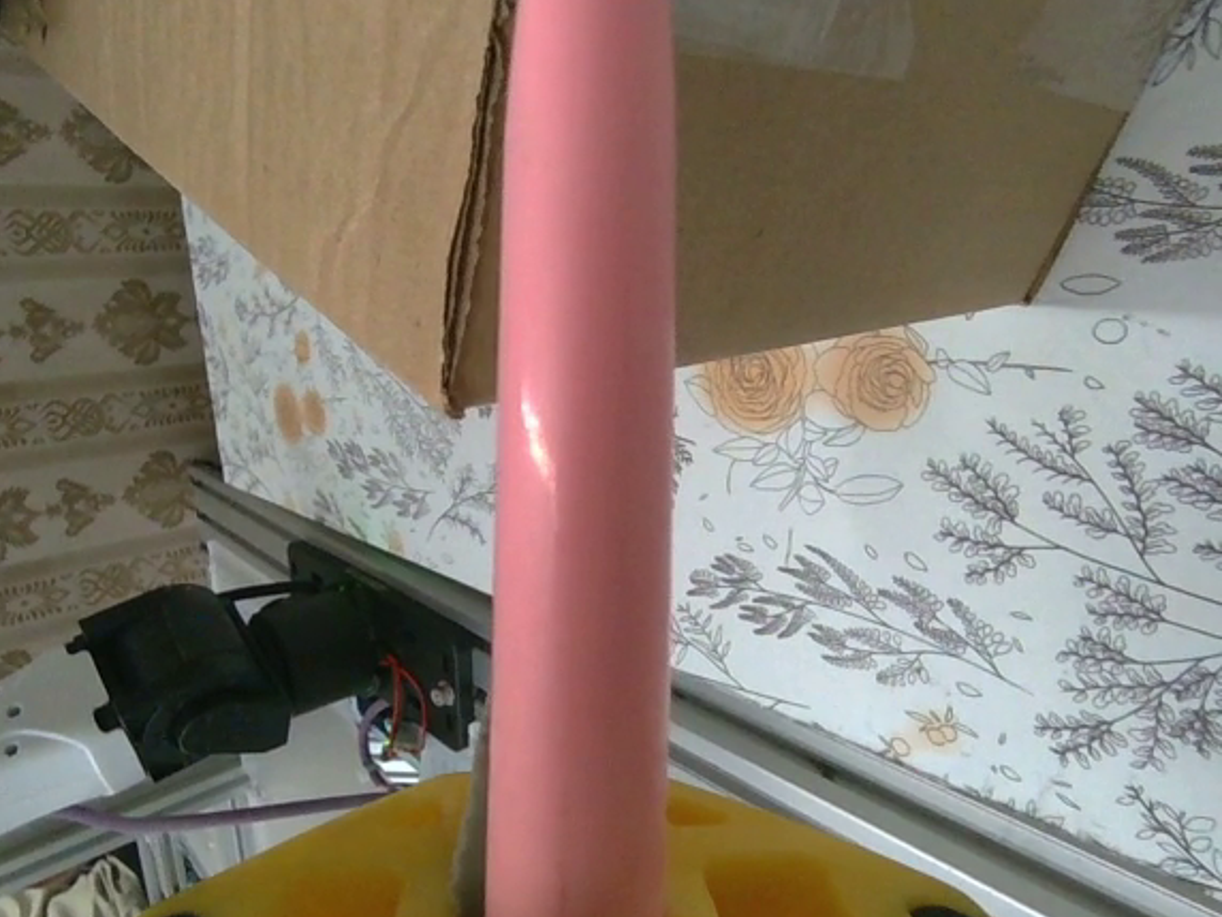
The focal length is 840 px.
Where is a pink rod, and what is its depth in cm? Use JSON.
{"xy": [588, 216], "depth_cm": 6.2}
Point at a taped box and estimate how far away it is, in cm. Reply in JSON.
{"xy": [891, 146], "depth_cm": 12.6}
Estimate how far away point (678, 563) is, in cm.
30.0
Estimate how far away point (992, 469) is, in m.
0.21
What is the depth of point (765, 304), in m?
0.13
